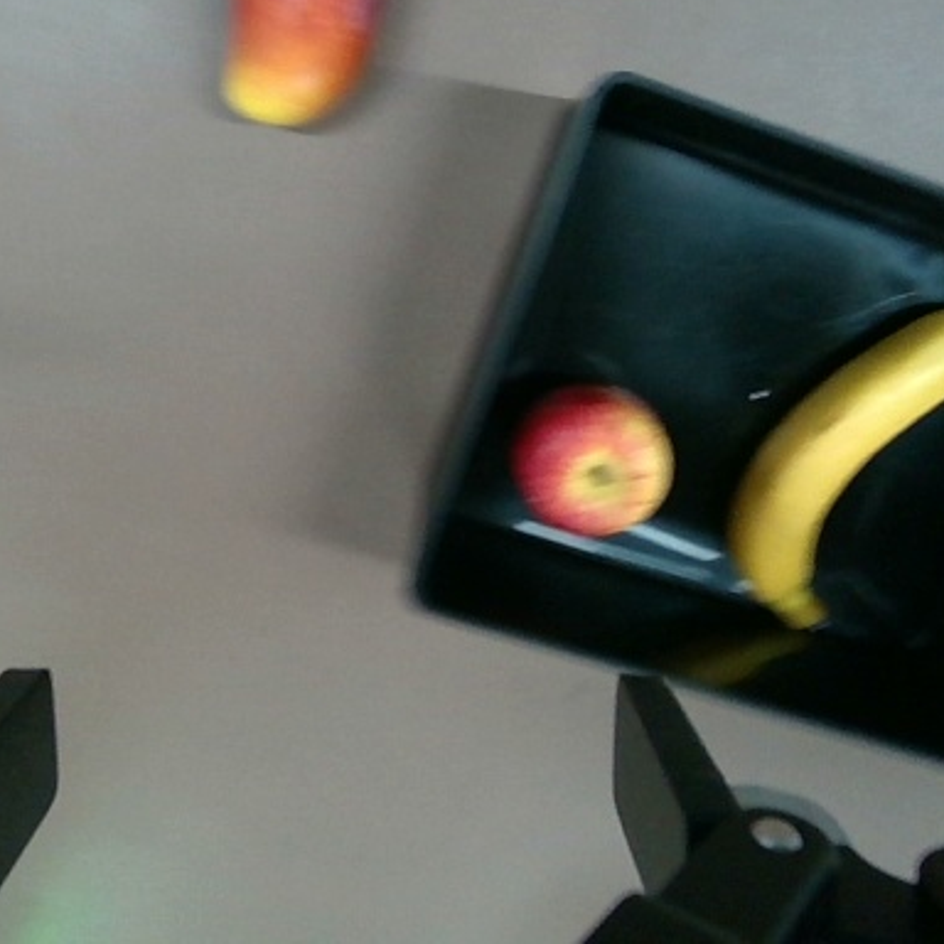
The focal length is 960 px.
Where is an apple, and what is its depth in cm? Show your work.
Location: (591, 451)
Opposite edges: (512, 460), (672, 460)
Apparent span = 672 - 512 = 160 px
Physical span ≈ 7.5 cm
Distance = focal length * physical span / apparent span = 960 * 7.5 / 160 = 45.0 cm
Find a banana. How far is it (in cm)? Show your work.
Location: (923, 365)
Opposite edges: (753, 592), (938, 311)
Apparent span = sqrt((938 - 753)^2 + (592 - 311)^2) = 336 px
Physical span ≈ 17.0 cm
Distance = focal length * physical span / apparent span = 960 * 17.0 / 336 = 48.6 cm
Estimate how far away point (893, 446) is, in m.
0.507
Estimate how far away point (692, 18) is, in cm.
45.1
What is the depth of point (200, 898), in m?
0.585
